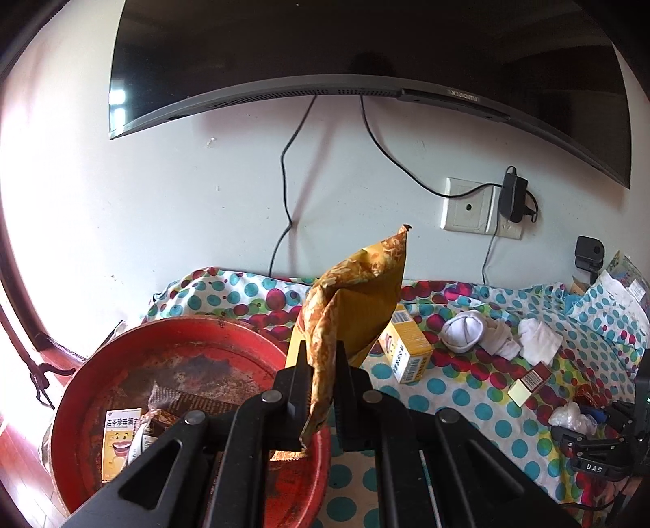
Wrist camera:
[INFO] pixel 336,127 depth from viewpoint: 30.8 centimeters.
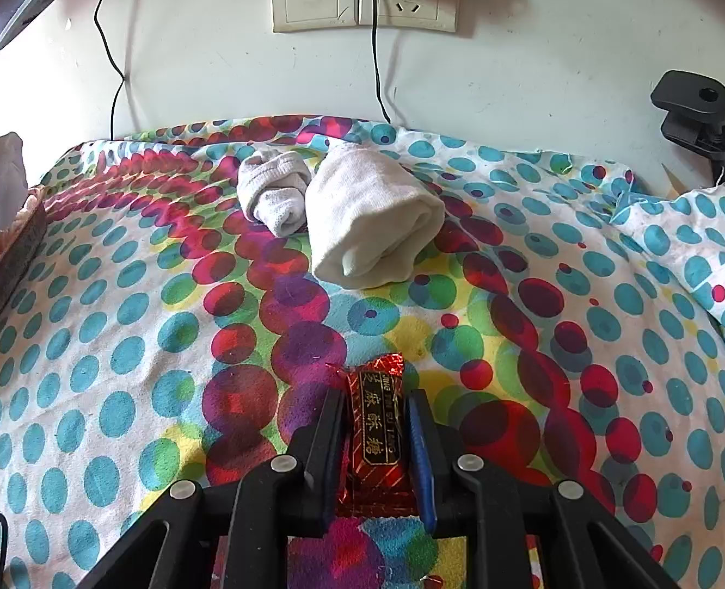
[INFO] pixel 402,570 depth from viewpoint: 8.3 centimeters.
